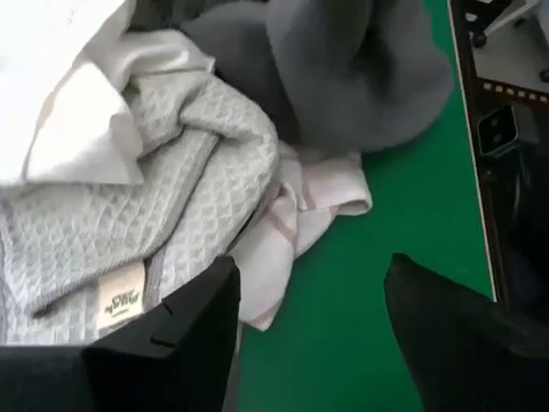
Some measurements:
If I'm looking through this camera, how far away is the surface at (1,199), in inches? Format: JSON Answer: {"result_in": 8.0}
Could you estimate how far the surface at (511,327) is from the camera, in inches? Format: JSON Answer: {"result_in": 2.5}
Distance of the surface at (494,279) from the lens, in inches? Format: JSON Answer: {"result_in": 12.9}
